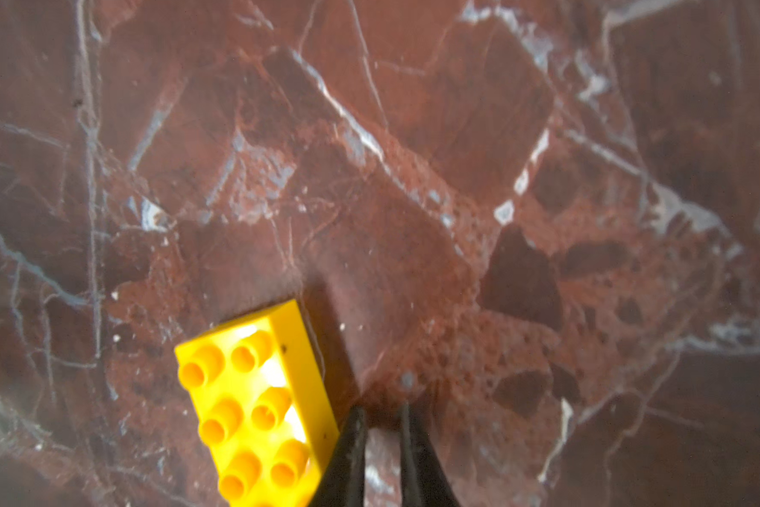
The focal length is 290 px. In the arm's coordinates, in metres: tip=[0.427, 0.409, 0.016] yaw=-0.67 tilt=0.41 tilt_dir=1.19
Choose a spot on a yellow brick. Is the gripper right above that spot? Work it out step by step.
Yellow brick: at (249, 372)
Going straight down, the gripper lands at: (383, 411)
Offset right in the picture ≈ -0.035 m
Offset up in the picture ≈ 0.020 m
Picture right, in the arm's axes = (cos(yaw), sin(yaw)) = (cos(-0.67), sin(-0.67)) = (0.784, -0.621)
Picture up, in the arm's axes = (-sin(yaw), cos(yaw)) = (0.621, 0.784)
Move = offset right × picture right + offset up × picture up = -0.035 × (0.784, -0.621) + 0.020 × (0.621, 0.784) = (-0.015, 0.037) m
New position = tip + move = (0.427, 0.409) + (-0.015, 0.037) = (0.412, 0.446) m
Distance to move = √((-0.015)² + 0.037²) = 0.040 m
Lined up (within 0.02 m)? 0.040 ≥ 0.02, so no
